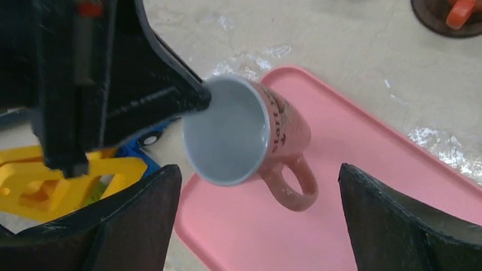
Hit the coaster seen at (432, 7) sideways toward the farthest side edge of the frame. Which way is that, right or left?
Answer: left
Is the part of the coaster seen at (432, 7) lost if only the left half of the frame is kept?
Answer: yes
